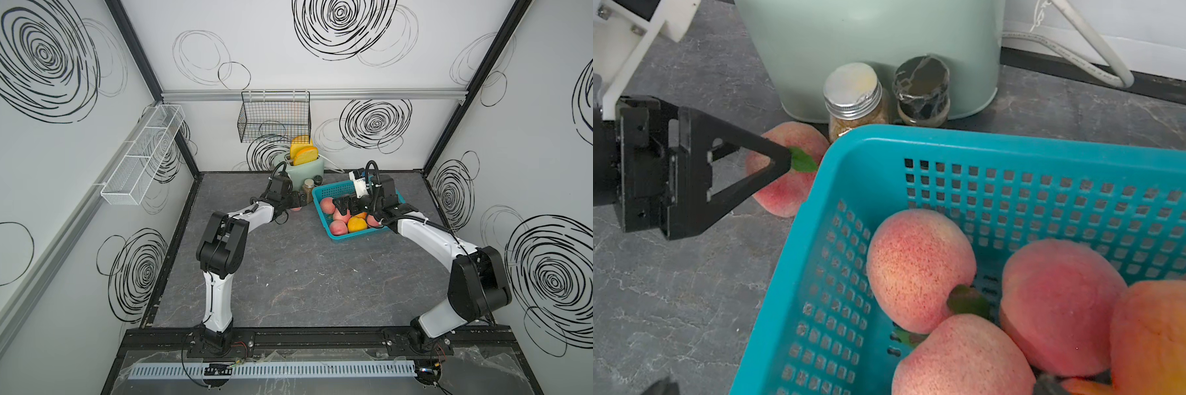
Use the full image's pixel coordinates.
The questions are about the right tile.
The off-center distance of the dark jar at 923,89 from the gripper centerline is 46 millimeters to the right.
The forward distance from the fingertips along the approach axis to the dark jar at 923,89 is 192 millimeters.
